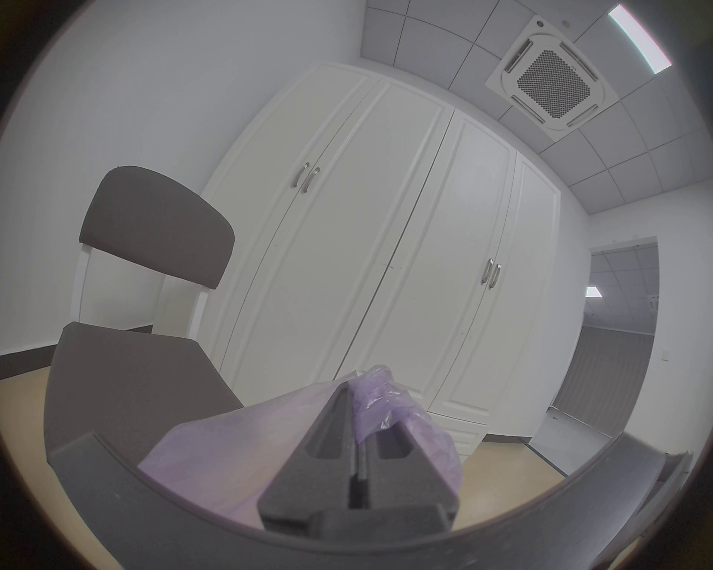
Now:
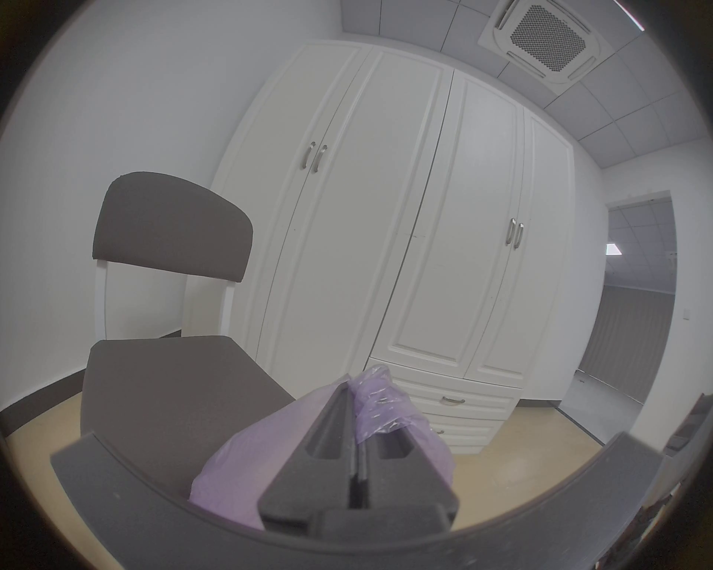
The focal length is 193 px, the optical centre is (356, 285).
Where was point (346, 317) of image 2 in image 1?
[315, 338]
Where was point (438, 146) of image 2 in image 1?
[426, 182]
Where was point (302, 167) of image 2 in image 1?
[292, 186]
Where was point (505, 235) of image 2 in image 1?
[481, 274]
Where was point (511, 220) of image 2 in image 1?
[489, 261]
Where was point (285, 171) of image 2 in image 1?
[276, 187]
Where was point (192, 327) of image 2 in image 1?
[162, 326]
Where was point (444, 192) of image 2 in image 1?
[426, 227]
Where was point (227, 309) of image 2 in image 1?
[199, 314]
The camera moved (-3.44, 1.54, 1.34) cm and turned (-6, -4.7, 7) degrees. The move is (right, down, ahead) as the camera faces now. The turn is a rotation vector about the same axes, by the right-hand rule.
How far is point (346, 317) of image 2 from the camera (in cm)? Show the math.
Match in image 1: (315, 338)
Lens distortion: small
Corrected for the turn = (315, 338) rotated by (6, 4.7, -7) degrees = (337, 320)
Shift in x = 337 − 346 = -9 px, too small to triangulate
Depth by eye ≈ 64.1 cm
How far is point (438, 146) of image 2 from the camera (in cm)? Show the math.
Match in image 1: (426, 182)
Lens distortion: too large to triangulate
Depth by eye ≈ 57.4 cm
